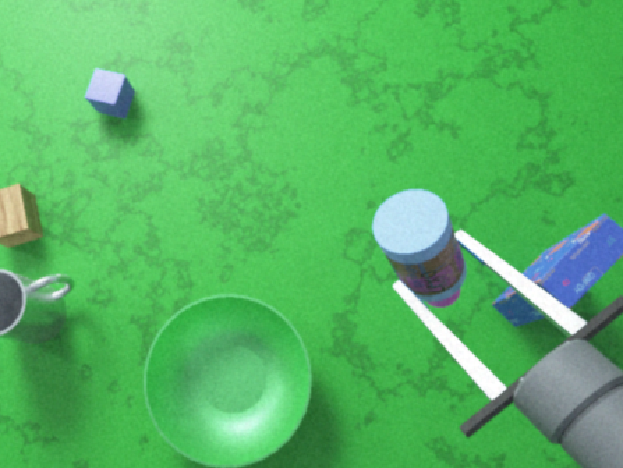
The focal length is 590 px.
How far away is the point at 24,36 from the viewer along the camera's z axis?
2.756 ft

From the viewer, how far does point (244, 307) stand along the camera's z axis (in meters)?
0.697

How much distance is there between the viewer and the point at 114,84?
769mm

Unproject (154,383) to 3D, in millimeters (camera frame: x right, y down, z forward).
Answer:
(-183, 174, 673)

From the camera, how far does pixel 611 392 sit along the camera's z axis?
34.4cm

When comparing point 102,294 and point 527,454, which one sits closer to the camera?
point 527,454

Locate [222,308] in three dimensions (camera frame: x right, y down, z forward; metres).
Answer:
(-0.107, 0.089, 0.701)

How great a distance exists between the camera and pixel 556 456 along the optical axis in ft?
2.249

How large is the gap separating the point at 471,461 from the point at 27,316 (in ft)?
1.739

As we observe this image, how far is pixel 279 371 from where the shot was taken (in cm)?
70.5

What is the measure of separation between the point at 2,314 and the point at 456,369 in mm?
561

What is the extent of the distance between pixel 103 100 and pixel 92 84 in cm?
3.0

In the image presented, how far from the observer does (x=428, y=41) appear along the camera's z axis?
2.688ft

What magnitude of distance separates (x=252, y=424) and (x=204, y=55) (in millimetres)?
497

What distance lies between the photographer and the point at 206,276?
2.447 feet
